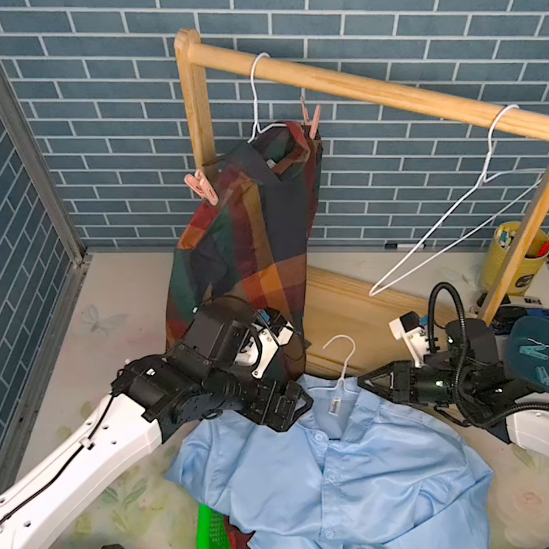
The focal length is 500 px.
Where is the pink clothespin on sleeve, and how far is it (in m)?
(199, 185), 0.664 m
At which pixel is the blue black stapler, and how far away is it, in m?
(502, 324), 1.067 m
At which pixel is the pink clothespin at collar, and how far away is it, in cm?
(314, 122), 88.0 cm
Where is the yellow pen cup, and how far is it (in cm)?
(507, 238), 108.3 cm
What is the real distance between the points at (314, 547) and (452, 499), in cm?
21.3
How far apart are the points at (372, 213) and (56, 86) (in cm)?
70.5
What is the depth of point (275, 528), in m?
0.696
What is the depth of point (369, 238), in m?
1.250
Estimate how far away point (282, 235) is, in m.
0.838
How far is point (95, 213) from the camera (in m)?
1.186
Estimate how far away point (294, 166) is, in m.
0.789
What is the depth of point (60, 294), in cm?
120.9
